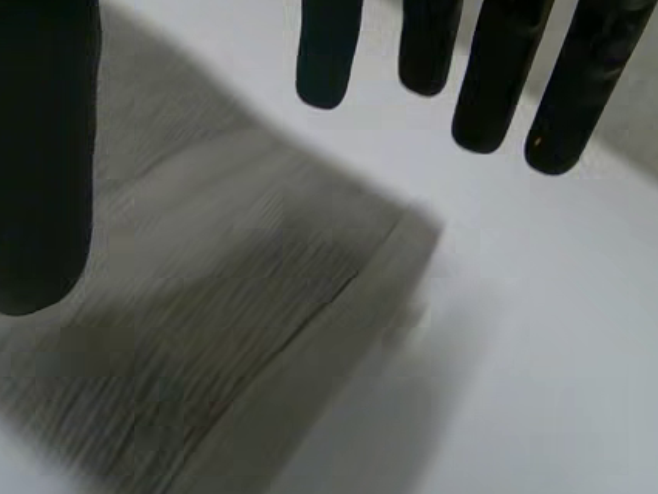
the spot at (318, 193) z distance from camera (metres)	0.36
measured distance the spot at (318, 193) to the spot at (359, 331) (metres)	0.09
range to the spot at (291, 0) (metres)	0.52
